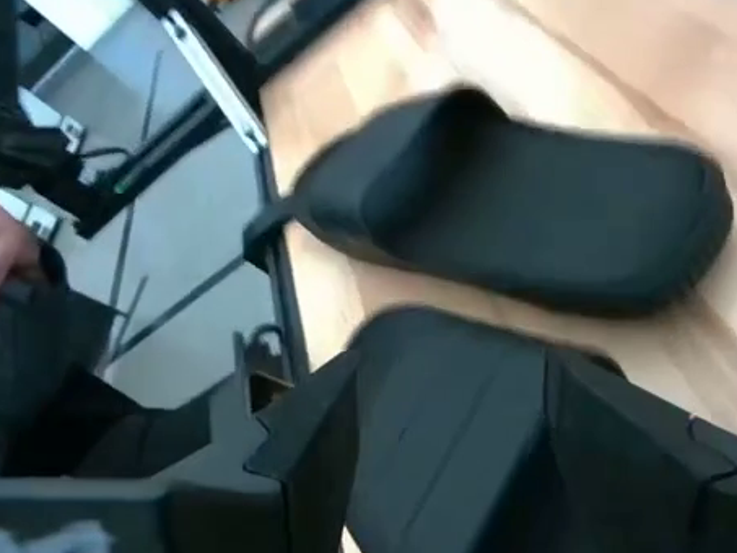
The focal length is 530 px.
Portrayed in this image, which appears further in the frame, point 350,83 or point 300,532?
point 350,83

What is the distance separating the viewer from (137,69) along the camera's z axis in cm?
398.0

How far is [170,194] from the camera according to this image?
103.36 inches

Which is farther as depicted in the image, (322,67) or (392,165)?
(322,67)

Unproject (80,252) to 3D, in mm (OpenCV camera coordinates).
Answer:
(-1553, -127, 2940)

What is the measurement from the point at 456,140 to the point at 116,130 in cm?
369.9

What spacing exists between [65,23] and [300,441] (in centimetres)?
609.0

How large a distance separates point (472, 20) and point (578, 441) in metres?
0.371

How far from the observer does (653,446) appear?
6.4cm

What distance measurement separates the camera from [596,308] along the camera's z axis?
195 mm

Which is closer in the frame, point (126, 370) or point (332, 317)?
point (332, 317)

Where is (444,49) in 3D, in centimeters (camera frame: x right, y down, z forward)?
(5.7, -16.8, 38.8)

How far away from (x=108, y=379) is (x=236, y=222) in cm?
78.0

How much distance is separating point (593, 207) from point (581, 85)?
11.4 cm

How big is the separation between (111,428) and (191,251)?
1.545 m

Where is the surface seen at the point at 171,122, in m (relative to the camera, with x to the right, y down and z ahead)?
(-0.220, -0.173, 0.606)

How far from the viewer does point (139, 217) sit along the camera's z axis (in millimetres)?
2707

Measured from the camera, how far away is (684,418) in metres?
0.070

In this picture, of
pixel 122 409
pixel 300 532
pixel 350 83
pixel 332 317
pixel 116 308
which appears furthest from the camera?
pixel 116 308

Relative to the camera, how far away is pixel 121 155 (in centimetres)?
61.9

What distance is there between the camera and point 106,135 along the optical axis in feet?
11.633

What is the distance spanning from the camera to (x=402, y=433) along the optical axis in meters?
0.185

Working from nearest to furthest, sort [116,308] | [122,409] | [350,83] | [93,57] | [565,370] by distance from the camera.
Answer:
1. [565,370]
2. [350,83]
3. [122,409]
4. [116,308]
5. [93,57]
